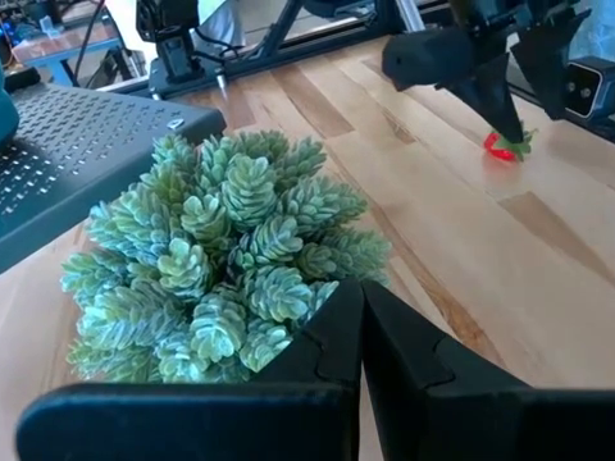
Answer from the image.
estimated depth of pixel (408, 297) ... 29.0 cm
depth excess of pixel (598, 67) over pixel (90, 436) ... 34.5 cm
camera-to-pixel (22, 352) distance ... 32.8 cm
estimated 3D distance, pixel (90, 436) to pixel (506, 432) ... 3.7 cm
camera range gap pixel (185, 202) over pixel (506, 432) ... 13.1 cm
